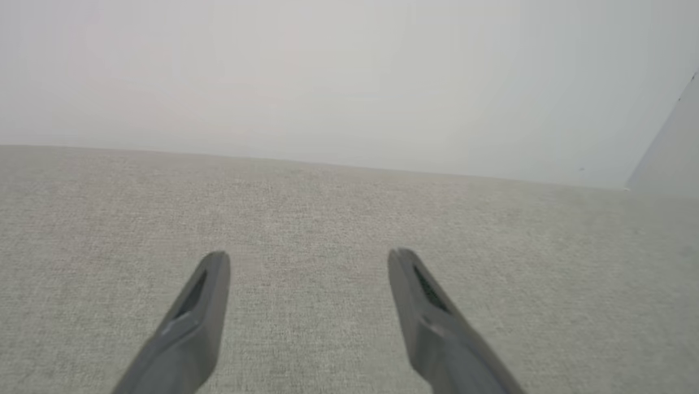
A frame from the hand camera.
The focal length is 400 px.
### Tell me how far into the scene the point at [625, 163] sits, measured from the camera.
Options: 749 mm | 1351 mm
749 mm

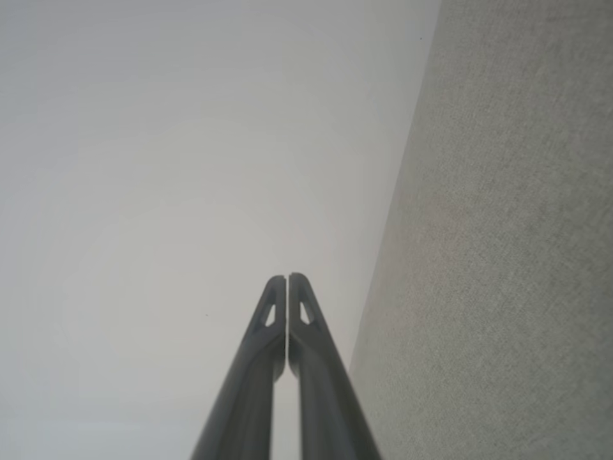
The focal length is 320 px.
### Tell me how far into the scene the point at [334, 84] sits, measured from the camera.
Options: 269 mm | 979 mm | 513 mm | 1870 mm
513 mm

